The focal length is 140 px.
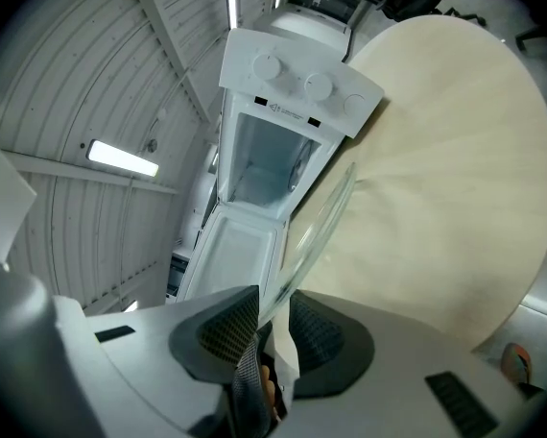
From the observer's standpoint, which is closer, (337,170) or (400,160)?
(400,160)

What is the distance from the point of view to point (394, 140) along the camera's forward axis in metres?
0.14

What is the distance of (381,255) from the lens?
133mm

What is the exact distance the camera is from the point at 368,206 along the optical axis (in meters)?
0.17

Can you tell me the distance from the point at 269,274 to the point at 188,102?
362.2 centimetres

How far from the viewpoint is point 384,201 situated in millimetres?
148

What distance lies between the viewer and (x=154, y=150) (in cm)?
164.9

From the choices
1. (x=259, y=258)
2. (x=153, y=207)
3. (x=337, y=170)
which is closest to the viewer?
(x=337, y=170)

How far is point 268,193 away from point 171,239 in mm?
3776

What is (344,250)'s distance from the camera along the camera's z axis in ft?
0.64

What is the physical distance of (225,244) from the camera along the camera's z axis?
1.355ft

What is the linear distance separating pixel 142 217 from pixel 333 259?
3.30 meters

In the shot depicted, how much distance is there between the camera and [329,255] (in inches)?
8.98

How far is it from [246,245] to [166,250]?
392.8 cm

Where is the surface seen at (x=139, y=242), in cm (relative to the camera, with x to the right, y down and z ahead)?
(-268.1, 48.1, 228.6)

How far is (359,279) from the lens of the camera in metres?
0.15

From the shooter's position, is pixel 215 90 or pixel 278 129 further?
pixel 215 90

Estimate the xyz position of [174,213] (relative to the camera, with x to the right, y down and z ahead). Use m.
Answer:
(-2.471, -0.125, 3.211)

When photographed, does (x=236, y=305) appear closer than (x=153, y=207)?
Yes

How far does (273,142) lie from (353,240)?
1.630 feet

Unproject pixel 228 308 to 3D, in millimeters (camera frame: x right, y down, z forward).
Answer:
(-23, 47, 67)

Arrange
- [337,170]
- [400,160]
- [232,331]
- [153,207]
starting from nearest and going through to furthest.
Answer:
[232,331]
[400,160]
[337,170]
[153,207]

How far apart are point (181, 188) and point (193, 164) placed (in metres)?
0.66
